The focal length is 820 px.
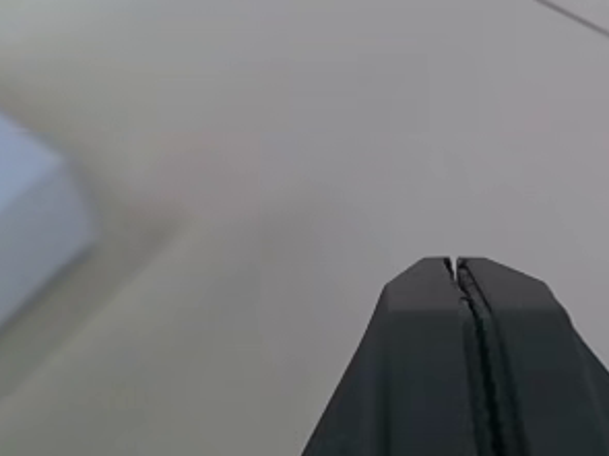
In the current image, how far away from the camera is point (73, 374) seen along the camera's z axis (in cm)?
17.1

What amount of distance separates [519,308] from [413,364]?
0.01 metres

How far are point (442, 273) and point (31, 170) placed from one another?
106mm

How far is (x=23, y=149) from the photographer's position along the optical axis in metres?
0.17

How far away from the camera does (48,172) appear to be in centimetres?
16.7

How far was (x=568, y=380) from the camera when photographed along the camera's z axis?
67mm

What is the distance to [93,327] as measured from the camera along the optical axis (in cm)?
17.7

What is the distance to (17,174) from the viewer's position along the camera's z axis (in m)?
0.17

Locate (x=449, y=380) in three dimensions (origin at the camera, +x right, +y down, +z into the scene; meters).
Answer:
(0.012, 0.013, 0.068)

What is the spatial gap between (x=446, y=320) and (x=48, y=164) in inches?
4.55

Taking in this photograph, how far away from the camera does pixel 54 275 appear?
0.606ft

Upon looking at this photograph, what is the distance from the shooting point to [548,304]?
0.08 metres

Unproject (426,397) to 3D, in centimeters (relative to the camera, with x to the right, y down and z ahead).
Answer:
(1.0, 1.4, 6.7)

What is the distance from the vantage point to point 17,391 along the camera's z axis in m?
0.17

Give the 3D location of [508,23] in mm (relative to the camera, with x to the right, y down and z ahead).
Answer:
(60, -60, 235)
